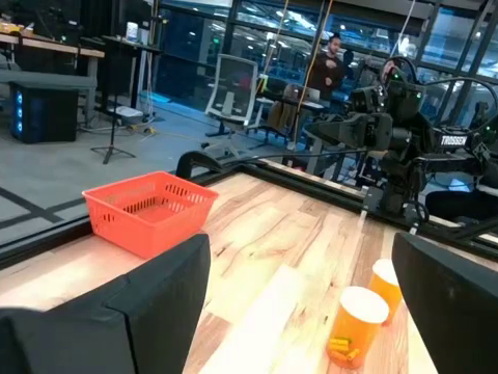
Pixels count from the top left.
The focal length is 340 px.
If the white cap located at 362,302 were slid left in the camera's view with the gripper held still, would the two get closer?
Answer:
yes
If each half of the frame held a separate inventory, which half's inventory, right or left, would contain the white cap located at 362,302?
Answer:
right
